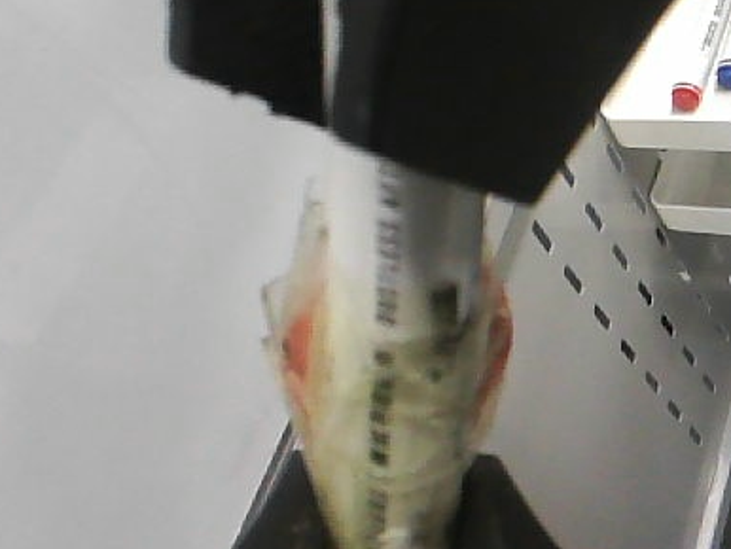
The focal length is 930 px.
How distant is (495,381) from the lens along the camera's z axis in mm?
89

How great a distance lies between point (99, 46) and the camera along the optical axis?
0.254m

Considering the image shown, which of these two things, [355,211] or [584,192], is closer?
[355,211]

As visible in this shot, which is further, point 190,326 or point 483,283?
point 190,326

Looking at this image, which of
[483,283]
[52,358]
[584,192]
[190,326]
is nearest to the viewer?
[483,283]

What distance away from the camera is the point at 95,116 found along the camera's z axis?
254mm

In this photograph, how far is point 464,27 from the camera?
0.192ft

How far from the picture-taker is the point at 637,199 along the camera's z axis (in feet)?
1.768

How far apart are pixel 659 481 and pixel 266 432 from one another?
0.360m

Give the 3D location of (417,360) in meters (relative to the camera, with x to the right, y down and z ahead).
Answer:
(0.005, 0.007, 0.081)

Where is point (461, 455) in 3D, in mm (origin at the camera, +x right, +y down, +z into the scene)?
(9, 18, 91)

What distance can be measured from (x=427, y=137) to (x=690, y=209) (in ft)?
1.680

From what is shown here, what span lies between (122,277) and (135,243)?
0.011 metres

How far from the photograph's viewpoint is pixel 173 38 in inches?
3.26

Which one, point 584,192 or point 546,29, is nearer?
point 546,29

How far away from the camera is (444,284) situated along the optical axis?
7.8 centimetres

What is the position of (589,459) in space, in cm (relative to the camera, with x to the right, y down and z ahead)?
(12.2, 10.0, 50.7)

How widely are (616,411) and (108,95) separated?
14.58 inches

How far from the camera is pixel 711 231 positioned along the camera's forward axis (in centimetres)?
54.4

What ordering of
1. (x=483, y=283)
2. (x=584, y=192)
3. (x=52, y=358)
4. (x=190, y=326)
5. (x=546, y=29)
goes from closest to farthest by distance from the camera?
(x=546, y=29) → (x=483, y=283) → (x=52, y=358) → (x=190, y=326) → (x=584, y=192)

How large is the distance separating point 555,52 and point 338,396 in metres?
0.039

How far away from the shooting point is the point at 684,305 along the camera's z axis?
60.0 centimetres
